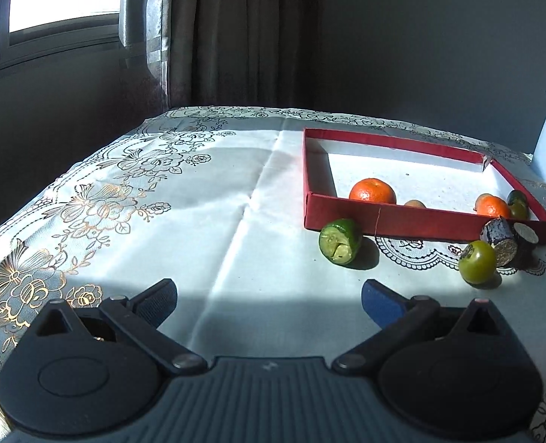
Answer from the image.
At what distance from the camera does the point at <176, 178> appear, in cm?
30.2
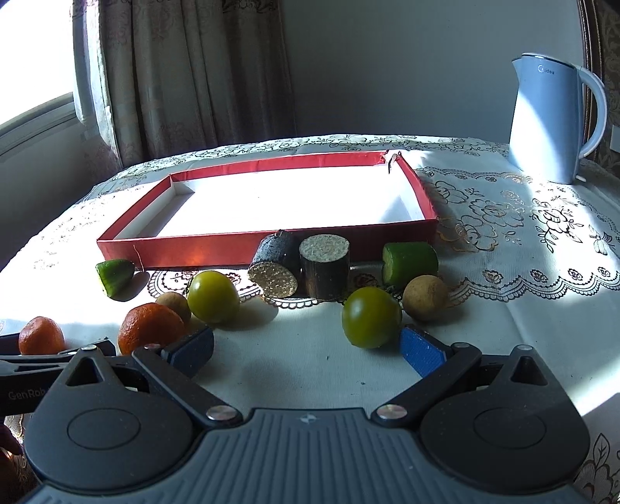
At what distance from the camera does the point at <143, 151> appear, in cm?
69.0
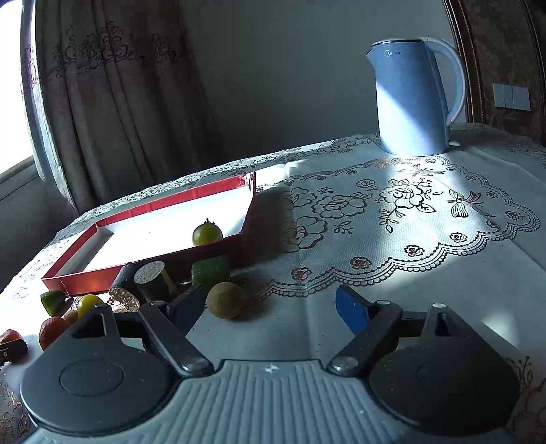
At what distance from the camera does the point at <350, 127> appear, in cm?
114.5
